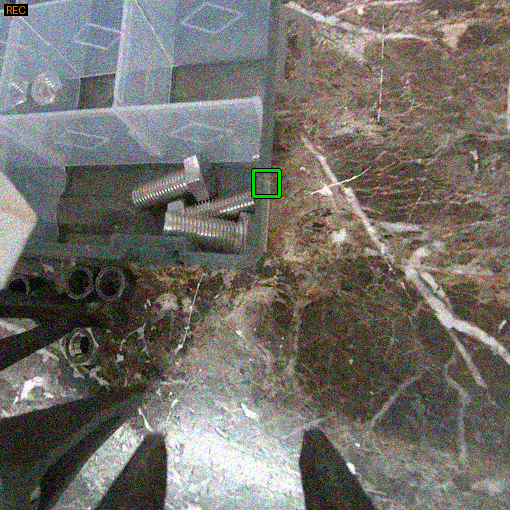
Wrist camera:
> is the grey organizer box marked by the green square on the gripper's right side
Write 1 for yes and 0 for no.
1
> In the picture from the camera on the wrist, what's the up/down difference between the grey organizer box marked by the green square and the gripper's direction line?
up by 5 cm
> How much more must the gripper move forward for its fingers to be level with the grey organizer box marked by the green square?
8 cm
